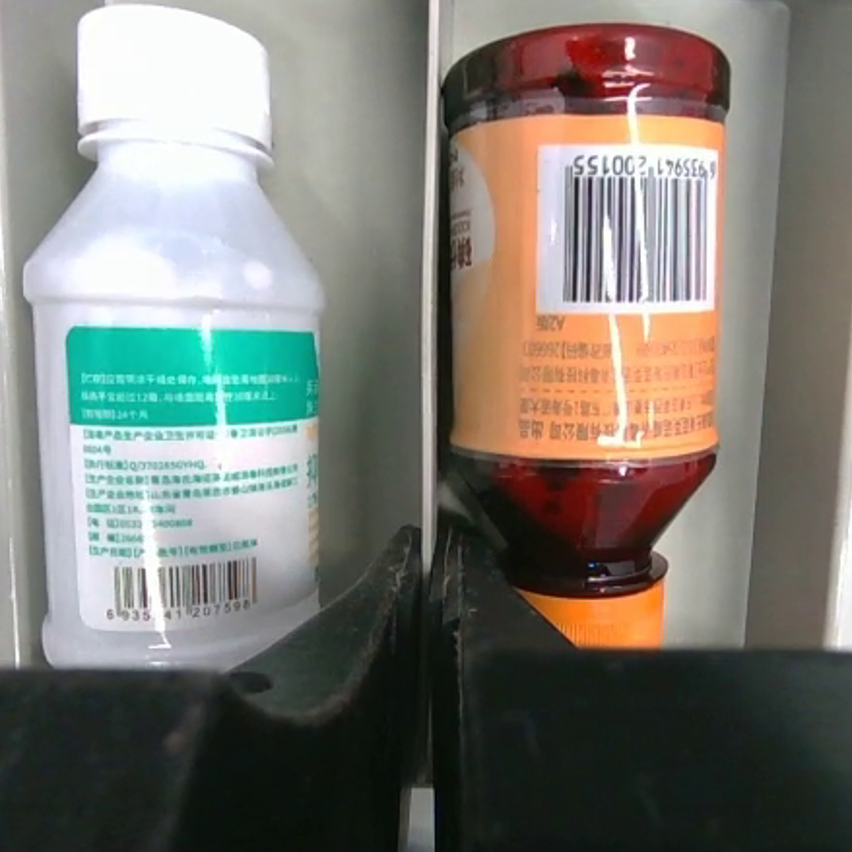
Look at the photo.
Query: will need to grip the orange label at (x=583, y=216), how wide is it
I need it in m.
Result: 0.040
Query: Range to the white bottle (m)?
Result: 0.108
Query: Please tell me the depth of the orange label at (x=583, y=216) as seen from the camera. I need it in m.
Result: 0.105
